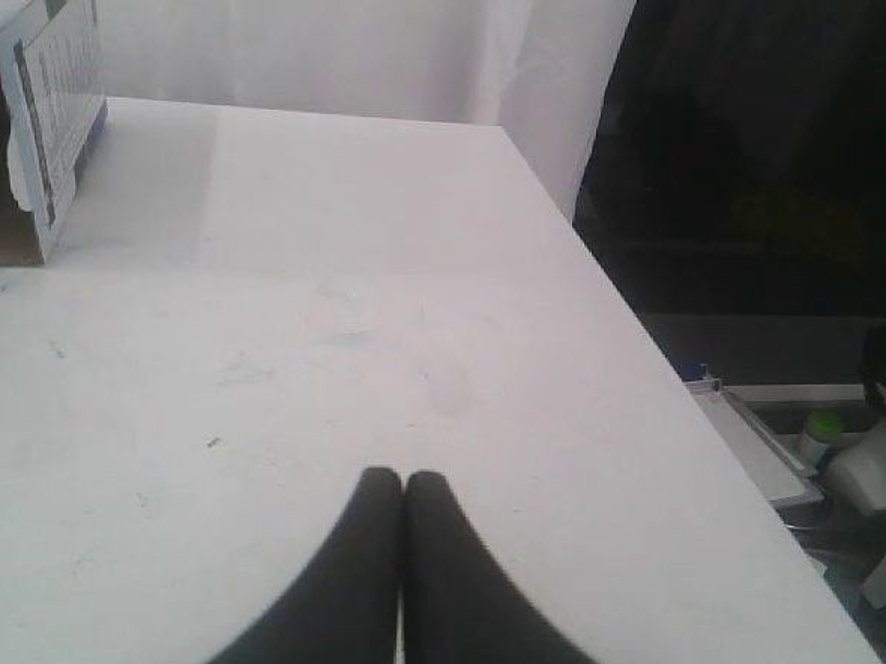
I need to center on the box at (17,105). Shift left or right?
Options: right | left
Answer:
left
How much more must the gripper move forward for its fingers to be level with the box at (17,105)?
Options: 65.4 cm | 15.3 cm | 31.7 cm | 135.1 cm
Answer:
31.7 cm
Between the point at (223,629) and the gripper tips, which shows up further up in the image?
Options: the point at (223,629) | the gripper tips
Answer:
the gripper tips
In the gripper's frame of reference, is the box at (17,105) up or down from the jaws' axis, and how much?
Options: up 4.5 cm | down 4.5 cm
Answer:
up 4.5 cm
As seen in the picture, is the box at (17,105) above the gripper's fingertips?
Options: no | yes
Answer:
yes
